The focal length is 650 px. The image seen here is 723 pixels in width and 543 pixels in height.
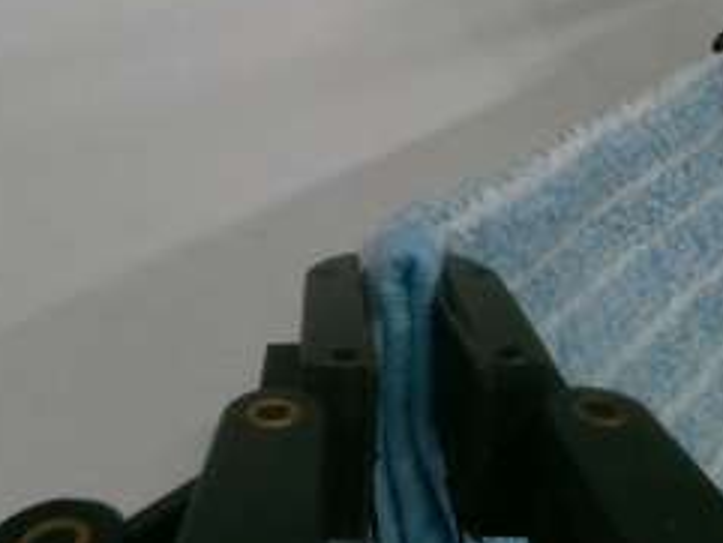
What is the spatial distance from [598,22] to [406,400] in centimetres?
18.0

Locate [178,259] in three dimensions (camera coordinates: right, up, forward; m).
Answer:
(-0.038, 0.002, 0.133)

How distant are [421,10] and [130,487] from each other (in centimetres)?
15.5

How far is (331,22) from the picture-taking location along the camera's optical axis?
7.12 inches

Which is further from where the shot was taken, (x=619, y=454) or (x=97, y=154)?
(x=97, y=154)

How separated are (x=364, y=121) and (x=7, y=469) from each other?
0.369 feet

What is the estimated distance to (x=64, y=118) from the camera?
0.139 m

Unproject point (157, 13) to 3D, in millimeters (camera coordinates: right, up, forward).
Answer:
(-52, 65, 161)

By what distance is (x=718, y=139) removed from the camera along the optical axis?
0.166m

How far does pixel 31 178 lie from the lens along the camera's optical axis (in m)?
0.130

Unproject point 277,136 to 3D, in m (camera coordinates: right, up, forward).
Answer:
(-0.020, 0.032, 0.156)

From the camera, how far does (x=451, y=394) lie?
0.087m

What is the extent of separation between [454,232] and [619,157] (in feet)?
0.198

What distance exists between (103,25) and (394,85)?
7.6 centimetres

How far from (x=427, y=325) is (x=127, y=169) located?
7.9 centimetres

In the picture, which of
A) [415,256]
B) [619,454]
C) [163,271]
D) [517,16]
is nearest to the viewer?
[619,454]

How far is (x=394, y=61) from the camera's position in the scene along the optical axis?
182 mm

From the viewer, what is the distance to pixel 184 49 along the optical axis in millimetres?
159

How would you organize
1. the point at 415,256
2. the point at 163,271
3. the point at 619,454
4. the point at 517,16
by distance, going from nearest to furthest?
the point at 619,454, the point at 415,256, the point at 163,271, the point at 517,16

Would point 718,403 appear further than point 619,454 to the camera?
Yes

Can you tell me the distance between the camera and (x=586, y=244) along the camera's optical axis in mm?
152

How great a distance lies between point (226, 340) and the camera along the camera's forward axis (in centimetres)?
12.8
